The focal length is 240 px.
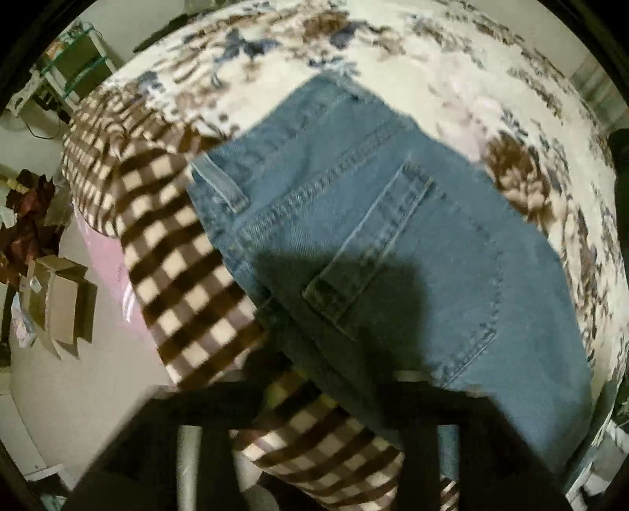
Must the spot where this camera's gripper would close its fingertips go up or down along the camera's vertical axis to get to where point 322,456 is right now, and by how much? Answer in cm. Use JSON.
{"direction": "down", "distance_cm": 11.2}

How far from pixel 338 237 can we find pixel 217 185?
8.8 cm

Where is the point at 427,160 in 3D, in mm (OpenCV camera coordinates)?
(98, -94, 185)

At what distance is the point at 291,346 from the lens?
0.155 metres

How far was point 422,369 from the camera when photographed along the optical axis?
6.13 inches

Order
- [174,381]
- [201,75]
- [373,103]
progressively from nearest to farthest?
[174,381], [373,103], [201,75]

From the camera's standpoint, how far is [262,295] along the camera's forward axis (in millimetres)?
155

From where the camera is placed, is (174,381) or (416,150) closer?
(174,381)

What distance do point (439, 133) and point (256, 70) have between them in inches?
8.89

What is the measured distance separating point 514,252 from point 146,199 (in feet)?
1.121

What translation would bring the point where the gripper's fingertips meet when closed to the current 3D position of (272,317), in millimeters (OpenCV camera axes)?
(-29, -1, 26)

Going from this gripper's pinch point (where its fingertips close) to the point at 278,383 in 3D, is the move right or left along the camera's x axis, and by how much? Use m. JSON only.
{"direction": "left", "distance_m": 0.027}

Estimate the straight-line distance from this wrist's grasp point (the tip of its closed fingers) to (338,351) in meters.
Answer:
0.032

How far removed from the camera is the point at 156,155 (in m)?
0.168

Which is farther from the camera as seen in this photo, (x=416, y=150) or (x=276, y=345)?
(x=416, y=150)

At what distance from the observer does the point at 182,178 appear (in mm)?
177

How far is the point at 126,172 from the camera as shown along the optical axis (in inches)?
6.07

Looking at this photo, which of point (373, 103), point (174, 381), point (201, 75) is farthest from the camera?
point (201, 75)

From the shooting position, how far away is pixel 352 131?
0.171 m

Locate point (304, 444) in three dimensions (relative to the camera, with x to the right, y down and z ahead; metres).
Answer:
(-0.010, 0.135, 0.148)

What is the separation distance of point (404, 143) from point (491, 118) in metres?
0.202

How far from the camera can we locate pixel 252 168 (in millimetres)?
158

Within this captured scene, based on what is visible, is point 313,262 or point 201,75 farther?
point 201,75

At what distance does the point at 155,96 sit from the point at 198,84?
0.244 ft

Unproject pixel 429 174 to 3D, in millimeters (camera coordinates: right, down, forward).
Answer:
(98, -80, 183)

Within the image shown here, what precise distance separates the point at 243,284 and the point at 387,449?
170 millimetres

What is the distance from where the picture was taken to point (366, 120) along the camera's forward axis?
173 millimetres
